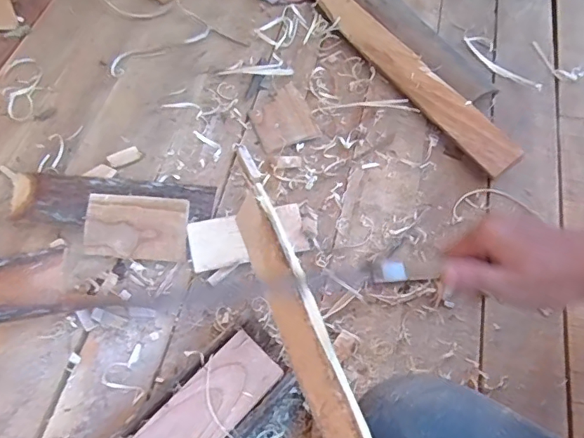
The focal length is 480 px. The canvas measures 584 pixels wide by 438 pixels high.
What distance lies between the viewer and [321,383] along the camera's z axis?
1.099 feet

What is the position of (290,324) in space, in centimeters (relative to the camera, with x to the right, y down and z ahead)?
(-0.1, 8.1, 36.8)

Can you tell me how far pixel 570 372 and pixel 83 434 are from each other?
514 millimetres

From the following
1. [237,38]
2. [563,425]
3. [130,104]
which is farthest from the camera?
[237,38]

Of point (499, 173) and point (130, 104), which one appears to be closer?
point (499, 173)

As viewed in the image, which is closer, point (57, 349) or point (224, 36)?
point (57, 349)

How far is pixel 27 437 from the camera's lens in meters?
0.49

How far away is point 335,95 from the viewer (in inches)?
28.07

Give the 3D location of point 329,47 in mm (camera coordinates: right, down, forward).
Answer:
(60, -274, 768)

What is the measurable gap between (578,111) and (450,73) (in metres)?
0.19

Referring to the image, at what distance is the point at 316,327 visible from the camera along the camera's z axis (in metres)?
0.34

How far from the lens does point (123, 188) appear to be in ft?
1.98

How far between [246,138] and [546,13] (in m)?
0.55

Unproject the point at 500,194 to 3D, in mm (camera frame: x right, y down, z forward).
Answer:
(269, -32, 621)

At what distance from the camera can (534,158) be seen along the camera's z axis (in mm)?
642

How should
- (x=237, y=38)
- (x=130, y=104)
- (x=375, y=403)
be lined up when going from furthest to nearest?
(x=237, y=38)
(x=130, y=104)
(x=375, y=403)

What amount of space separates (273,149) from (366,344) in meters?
0.29

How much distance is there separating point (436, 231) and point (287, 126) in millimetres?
248

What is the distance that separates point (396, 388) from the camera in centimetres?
34.3

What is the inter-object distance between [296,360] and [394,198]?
1.045 ft

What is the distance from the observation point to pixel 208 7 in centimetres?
82.6

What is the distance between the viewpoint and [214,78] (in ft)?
2.42

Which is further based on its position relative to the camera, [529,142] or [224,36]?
[224,36]
